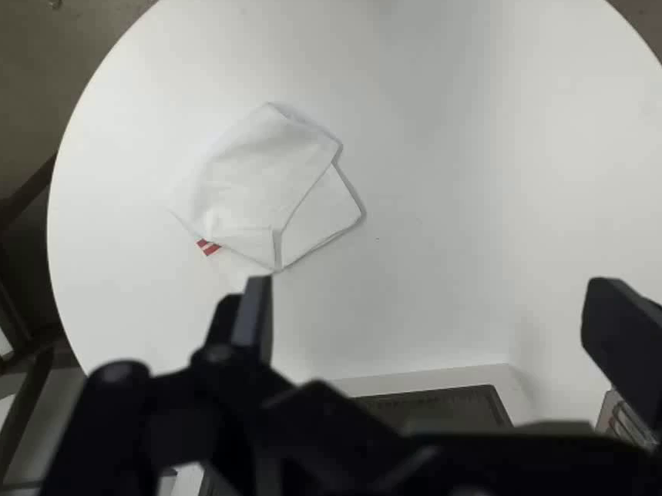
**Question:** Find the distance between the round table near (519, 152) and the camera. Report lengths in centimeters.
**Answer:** approximately 68.2 cm

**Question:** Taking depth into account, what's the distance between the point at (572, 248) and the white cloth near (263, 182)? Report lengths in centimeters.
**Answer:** approximately 40.1 cm

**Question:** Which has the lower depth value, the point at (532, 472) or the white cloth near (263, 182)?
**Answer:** the point at (532, 472)

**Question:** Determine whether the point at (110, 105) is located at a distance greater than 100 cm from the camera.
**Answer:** no

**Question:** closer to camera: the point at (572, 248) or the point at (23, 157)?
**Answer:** the point at (572, 248)

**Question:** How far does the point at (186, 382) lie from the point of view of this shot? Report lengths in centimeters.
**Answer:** approximately 11.4 cm

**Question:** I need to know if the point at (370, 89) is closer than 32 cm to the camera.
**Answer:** no

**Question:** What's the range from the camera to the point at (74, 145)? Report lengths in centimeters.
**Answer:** approximately 67.6 cm

